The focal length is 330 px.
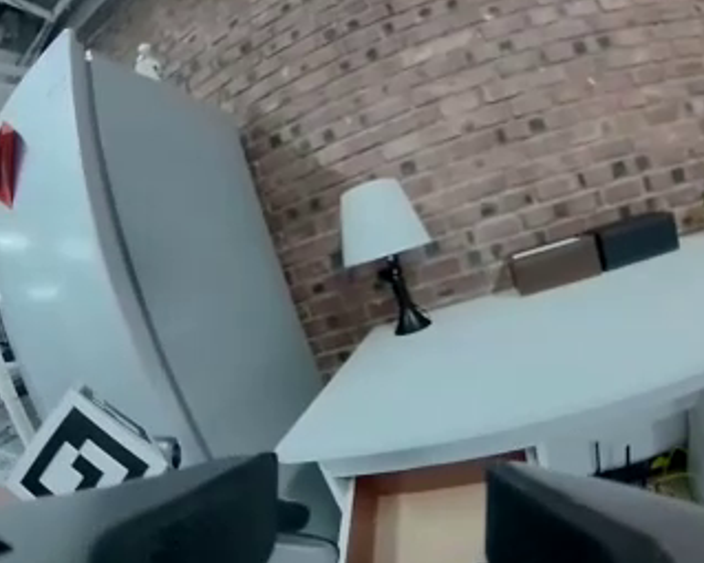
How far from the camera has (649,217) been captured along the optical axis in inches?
24.22

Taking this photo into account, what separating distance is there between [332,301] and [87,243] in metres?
0.67

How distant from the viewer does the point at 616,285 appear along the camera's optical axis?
566 millimetres

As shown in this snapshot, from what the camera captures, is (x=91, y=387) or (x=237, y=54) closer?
(x=91, y=387)

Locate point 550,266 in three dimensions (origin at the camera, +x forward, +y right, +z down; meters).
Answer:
(0.695, 0.460, -0.039)

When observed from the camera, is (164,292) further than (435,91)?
No

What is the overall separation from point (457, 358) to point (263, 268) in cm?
56.0

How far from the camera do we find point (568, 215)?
0.78 meters

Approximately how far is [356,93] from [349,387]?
78.9 centimetres

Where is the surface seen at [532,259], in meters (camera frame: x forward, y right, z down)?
(0.708, 0.419, -0.054)

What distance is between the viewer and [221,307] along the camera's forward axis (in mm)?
675

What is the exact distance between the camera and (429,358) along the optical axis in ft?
1.96

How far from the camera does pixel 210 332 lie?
24.41 inches

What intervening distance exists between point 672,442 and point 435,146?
1.14 metres

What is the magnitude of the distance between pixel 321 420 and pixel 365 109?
2.660 ft

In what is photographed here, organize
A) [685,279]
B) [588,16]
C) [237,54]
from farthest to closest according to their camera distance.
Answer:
[237,54] > [588,16] > [685,279]

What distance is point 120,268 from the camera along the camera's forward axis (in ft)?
1.54

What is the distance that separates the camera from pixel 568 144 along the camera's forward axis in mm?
746

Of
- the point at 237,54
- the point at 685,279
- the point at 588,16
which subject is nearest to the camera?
the point at 685,279

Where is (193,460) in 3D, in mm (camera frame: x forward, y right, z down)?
(473, -259, 284)

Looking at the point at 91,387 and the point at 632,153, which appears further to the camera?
the point at 632,153

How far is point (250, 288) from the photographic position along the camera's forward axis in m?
0.79

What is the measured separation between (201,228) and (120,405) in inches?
14.98
